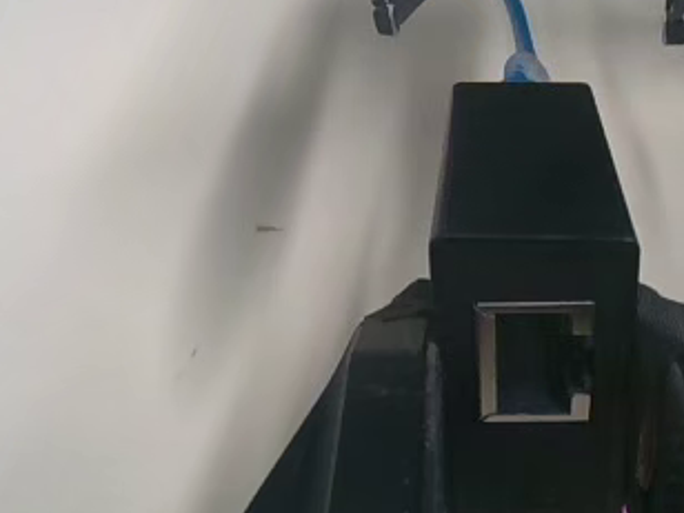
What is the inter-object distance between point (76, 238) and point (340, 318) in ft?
0.229

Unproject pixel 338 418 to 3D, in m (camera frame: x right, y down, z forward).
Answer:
(0.000, 0.013, 0.071)

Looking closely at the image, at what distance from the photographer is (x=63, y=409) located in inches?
7.69

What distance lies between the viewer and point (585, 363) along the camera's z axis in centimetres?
8.0

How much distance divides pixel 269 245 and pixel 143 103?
6.9cm

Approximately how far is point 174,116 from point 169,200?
1.54 inches

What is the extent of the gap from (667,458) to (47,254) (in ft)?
0.606

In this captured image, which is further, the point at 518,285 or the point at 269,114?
the point at 269,114

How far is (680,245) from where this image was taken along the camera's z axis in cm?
28.7

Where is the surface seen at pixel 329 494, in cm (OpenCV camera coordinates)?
(-0.1, 1.8, 6.6)

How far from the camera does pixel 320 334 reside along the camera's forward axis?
0.225 metres

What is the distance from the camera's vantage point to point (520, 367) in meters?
0.081

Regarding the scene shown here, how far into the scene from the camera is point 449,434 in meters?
0.085

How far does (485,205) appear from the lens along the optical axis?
8.4cm

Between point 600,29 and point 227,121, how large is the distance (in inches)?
7.55

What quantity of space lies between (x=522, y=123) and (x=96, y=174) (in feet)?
0.568

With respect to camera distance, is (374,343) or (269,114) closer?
(374,343)

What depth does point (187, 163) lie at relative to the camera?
0.262 m

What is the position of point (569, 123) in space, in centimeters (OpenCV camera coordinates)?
(2.7, -1.6, 10.0)

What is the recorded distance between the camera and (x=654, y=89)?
1.165 ft
